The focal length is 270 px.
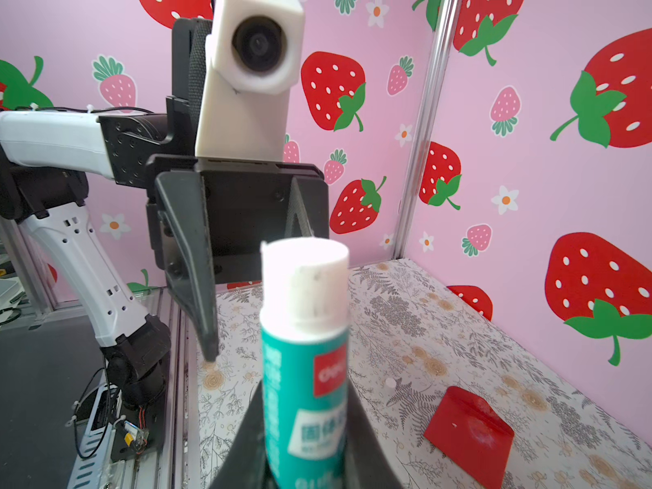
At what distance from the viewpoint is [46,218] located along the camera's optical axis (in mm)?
298

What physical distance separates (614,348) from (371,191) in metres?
0.577

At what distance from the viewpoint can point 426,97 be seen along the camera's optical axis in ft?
2.516

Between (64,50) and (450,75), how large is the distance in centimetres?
82.7

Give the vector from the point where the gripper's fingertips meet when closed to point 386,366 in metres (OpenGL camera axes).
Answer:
(0.126, -0.179, -0.474)

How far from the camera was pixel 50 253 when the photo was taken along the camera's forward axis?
0.314 metres

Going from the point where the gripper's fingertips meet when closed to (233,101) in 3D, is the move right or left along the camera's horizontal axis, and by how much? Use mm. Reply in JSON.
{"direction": "left", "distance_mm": 38}

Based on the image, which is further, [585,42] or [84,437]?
[585,42]

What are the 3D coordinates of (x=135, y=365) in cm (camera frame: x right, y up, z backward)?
(-27.7, -16.4, -37.8)

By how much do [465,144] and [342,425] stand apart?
31.00 inches

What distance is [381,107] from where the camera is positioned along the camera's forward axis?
73.5cm

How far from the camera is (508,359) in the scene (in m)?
0.618

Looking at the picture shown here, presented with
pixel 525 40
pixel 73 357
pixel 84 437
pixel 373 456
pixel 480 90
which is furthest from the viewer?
pixel 480 90

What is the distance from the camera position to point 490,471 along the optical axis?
1.400ft

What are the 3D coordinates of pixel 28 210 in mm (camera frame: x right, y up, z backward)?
(-346, 37, -287)

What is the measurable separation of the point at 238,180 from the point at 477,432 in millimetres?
542

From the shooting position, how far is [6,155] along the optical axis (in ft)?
0.853

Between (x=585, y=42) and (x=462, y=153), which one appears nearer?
(x=585, y=42)

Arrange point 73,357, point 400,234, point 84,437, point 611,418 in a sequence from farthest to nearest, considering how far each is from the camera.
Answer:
point 400,234
point 611,418
point 73,357
point 84,437

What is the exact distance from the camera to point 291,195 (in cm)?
15.4

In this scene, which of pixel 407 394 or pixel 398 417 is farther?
pixel 407 394

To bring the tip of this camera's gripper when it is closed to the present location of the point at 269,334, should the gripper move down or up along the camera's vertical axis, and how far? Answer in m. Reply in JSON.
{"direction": "up", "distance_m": 0.031}

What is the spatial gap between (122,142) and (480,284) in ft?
2.572

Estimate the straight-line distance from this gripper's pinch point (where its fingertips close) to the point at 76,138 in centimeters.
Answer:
29.4

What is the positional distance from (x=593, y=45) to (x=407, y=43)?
1.142 feet

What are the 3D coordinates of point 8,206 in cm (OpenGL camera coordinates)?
(-35.5, 3.9, -27.5)

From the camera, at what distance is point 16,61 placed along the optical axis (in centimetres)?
41.1
